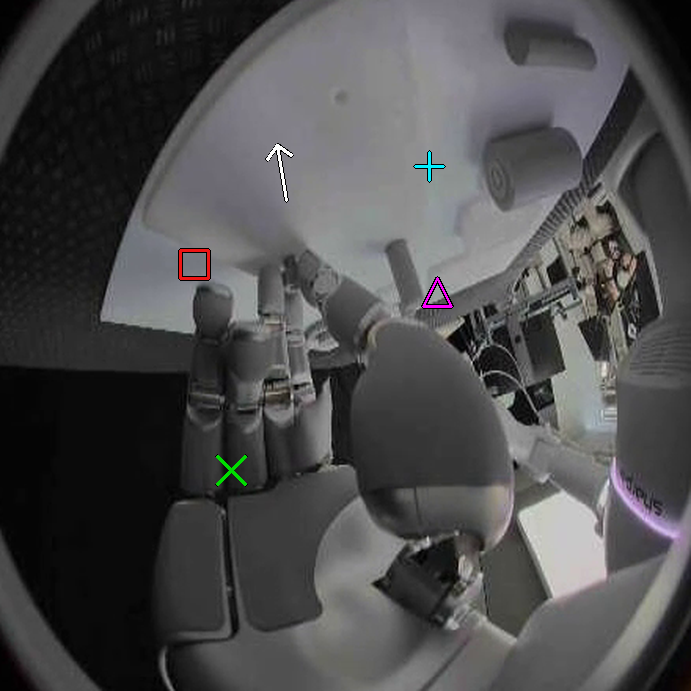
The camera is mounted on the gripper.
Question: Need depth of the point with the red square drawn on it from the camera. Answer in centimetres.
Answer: Approximately 10.2 cm.

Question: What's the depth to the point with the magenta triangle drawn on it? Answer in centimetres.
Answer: Somewhere near 31.1 cm.

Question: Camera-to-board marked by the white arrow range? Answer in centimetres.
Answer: Roughly 5.8 cm from the viewpoint.

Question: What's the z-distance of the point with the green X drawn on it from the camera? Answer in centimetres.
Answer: That's 7.6 cm.

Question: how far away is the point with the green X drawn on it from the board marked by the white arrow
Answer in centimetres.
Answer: It comes to 10.3 cm.

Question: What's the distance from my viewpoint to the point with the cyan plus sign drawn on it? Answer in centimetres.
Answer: It's about 9.4 cm away.

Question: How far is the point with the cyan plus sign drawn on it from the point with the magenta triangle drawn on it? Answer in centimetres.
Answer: I'd say 23.9 cm.

